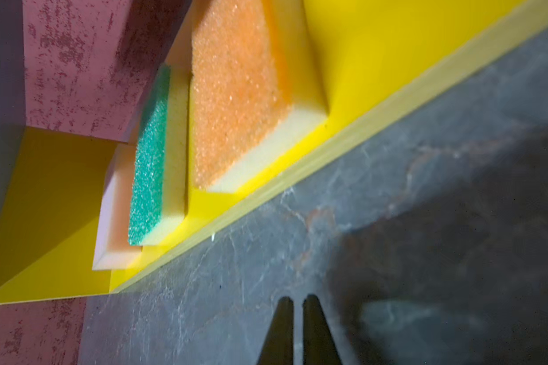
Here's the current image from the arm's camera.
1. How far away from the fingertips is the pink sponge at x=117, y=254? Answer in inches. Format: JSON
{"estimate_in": 9.1}
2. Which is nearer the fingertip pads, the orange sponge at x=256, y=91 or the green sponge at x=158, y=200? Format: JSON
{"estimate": "orange sponge"}
